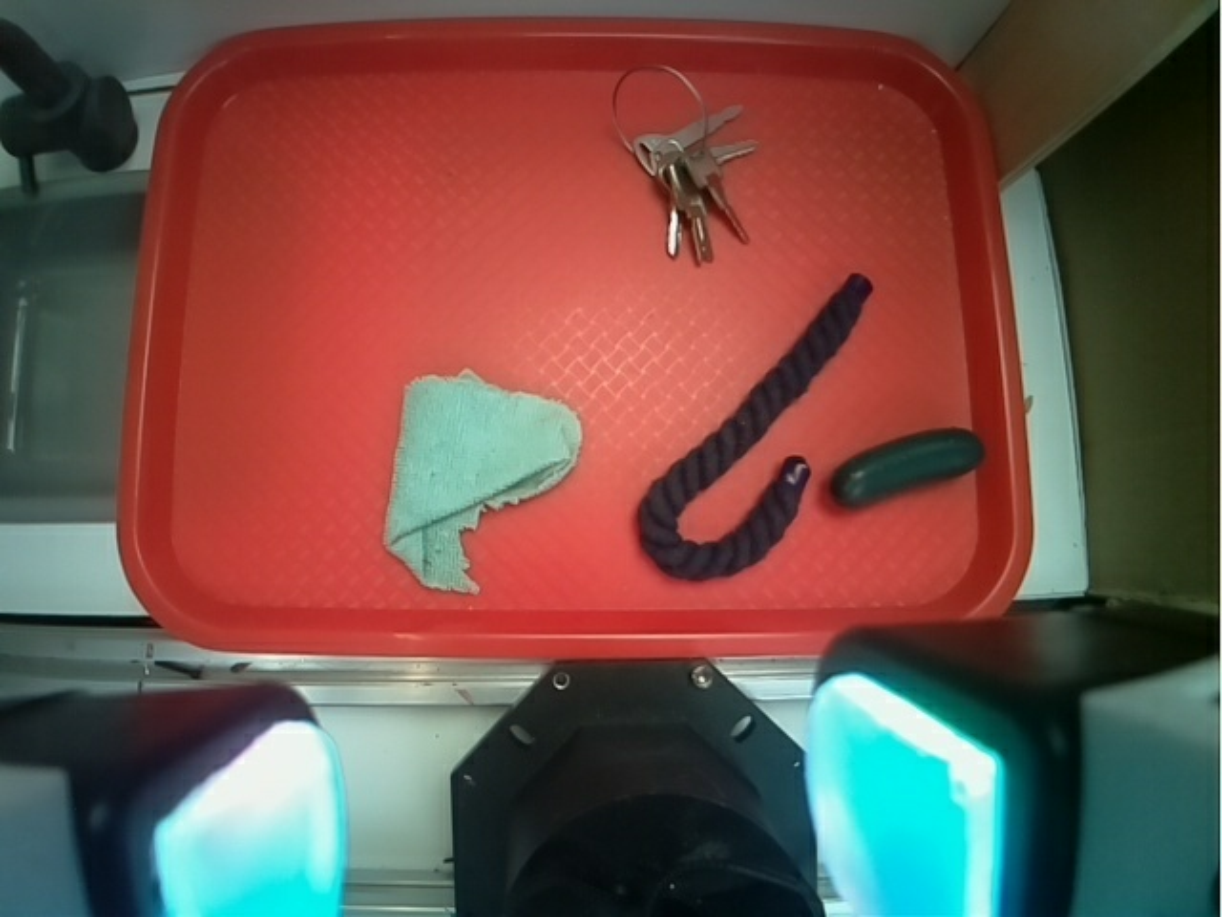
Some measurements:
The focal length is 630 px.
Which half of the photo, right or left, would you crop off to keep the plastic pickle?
left

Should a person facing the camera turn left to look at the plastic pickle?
yes

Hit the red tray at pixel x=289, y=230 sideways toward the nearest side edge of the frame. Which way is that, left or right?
left

